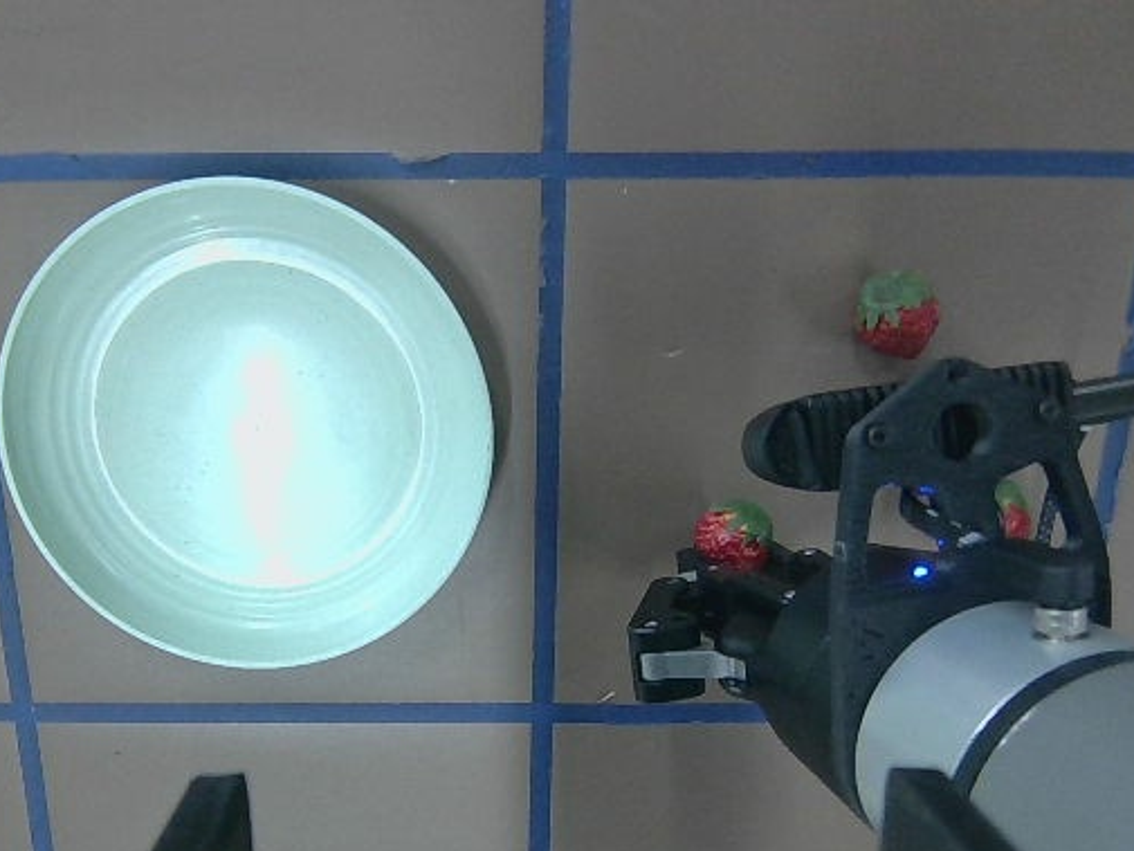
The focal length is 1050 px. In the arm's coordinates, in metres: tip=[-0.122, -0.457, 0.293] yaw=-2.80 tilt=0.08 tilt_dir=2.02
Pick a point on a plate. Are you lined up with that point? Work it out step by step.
Plate: pixel (243, 414)
Where the gripper would land: (526, 433)
Error right in the picture ≈ -0.117 m
Error up in the picture ≈ 0.011 m
Picture right, in the arm's axes = (cos(yaw), sin(yaw)) = (cos(-2.80), sin(-2.80)) = (-0.942, -0.335)
Picture up, in the arm's axes = (-sin(yaw), cos(yaw)) = (0.335, -0.942)
Move = error right * picture right + error up * picture up = -0.117 * (-0.942, -0.335) + 0.011 * (0.335, -0.942) = (0.114, 0.029) m
New position = tip + move = (-0.122, -0.457) + (0.114, 0.029) = (-0.008, -0.428) m
Distance to move = sqrt(0.114^2 + 0.029^2) = 0.118 m
Lined up (within 0.02 m)? 0.118 >= 0.02, so no
